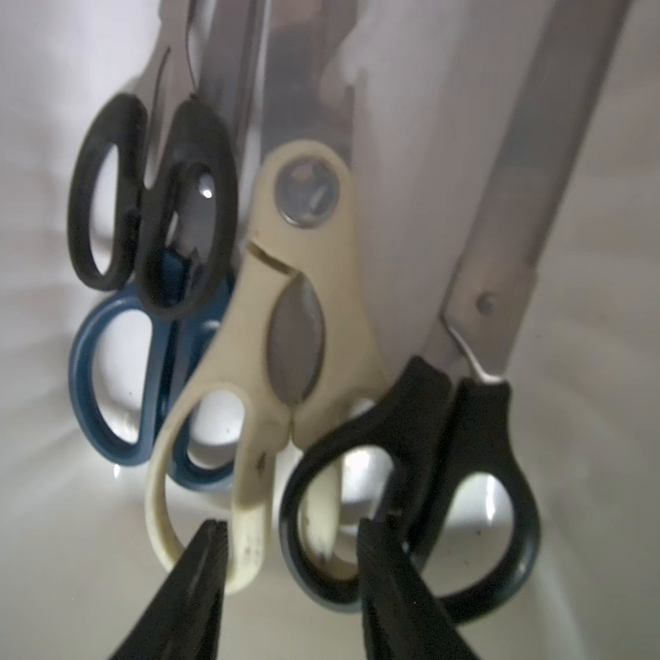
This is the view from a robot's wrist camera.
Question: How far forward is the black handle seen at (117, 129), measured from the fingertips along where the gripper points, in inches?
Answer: about 2.0 in

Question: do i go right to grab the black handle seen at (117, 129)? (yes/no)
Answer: no

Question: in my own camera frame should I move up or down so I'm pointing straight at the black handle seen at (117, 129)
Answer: up

